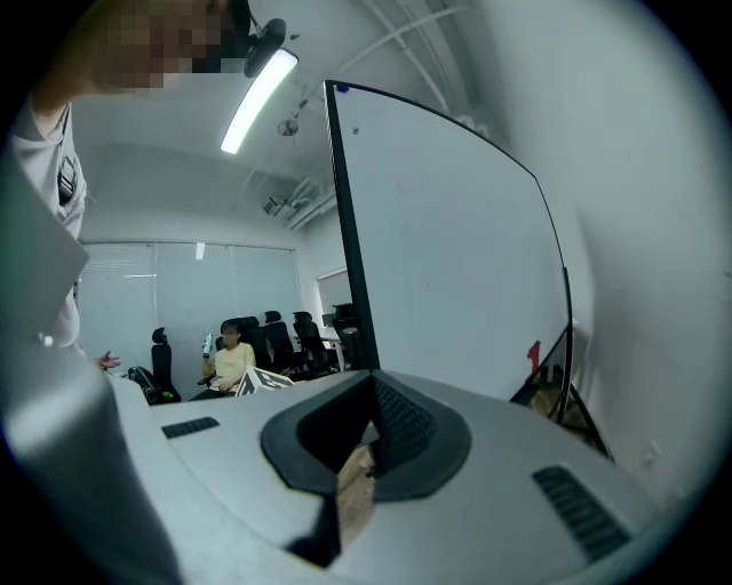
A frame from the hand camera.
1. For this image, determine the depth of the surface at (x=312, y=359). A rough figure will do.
~215 centimetres
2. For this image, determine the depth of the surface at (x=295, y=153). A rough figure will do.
~215 centimetres
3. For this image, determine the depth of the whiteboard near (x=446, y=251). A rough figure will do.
~31 centimetres
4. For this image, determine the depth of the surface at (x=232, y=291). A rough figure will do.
~226 centimetres
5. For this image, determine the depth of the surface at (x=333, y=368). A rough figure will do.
~221 centimetres
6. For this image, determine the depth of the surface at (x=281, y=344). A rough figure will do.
~251 centimetres
